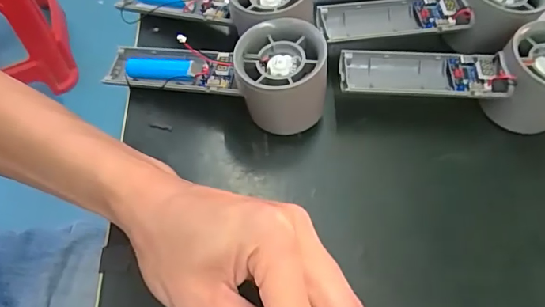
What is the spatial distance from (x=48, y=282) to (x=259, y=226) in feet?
0.885

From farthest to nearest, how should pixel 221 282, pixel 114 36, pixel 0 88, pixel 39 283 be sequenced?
pixel 114 36 > pixel 39 283 > pixel 0 88 > pixel 221 282

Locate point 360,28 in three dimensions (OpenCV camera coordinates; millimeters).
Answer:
(66, -96, 346)

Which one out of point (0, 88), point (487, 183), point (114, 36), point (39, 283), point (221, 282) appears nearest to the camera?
point (221, 282)

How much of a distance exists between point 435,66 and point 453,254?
0.126 metres

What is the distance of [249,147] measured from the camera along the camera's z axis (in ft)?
1.026

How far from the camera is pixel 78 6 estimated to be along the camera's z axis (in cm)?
123.6

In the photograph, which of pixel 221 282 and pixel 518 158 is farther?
pixel 518 158

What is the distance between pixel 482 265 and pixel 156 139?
0.722 feet

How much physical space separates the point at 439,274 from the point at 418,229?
2.8 cm

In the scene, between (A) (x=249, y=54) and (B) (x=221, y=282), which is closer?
(B) (x=221, y=282)

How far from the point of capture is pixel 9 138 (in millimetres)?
266

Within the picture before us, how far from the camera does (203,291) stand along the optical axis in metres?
0.201

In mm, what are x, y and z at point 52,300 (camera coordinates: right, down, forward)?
(-191, 126, 381)

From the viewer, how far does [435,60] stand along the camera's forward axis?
0.323 m

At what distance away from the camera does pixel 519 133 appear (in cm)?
33.7

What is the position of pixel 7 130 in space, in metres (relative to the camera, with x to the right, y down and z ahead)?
(-0.165, -0.014, 0.265)

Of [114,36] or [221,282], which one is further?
[114,36]

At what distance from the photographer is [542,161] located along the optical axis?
0.331 m

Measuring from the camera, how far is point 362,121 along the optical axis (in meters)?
0.338

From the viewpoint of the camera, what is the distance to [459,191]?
31.3 centimetres

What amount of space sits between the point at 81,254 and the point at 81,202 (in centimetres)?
16.8

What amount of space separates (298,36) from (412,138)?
11.2 centimetres
